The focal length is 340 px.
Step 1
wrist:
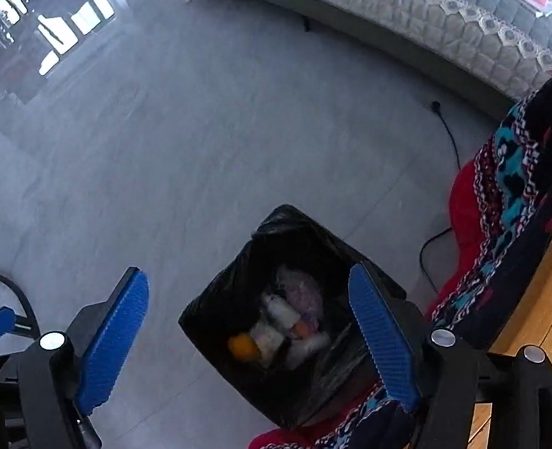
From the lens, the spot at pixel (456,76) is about 71 cm away.
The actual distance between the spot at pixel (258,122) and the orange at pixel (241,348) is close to 67 cm.
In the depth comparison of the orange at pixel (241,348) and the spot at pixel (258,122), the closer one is the orange at pixel (241,348).
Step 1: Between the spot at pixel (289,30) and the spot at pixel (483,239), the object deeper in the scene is the spot at pixel (289,30).
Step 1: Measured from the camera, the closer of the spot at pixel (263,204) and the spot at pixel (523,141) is the spot at pixel (523,141).
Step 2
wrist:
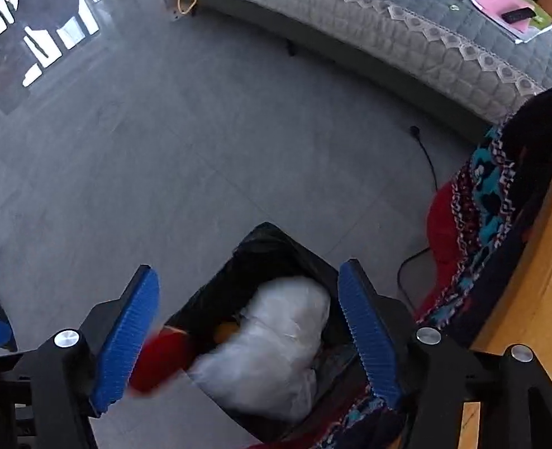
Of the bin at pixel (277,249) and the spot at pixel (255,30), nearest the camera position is the bin at pixel (277,249).
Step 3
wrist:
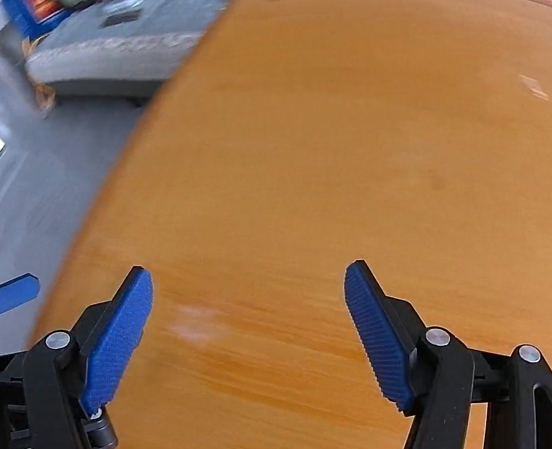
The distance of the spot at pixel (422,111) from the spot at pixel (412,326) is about 22 cm.
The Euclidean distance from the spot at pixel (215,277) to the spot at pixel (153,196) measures 9 cm.
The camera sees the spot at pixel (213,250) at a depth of 24 cm.
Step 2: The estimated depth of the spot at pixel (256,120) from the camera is 110 cm.
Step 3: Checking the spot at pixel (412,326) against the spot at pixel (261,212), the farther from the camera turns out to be the spot at pixel (261,212).
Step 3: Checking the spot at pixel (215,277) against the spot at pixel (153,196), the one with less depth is the spot at pixel (215,277).
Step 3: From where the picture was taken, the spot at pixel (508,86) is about 25 cm away.
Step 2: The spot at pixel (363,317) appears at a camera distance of 10 cm.
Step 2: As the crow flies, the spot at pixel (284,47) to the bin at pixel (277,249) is 94 cm.
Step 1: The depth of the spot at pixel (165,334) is 85 cm.
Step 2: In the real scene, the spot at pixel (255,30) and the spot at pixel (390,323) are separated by 150 cm, point to point.
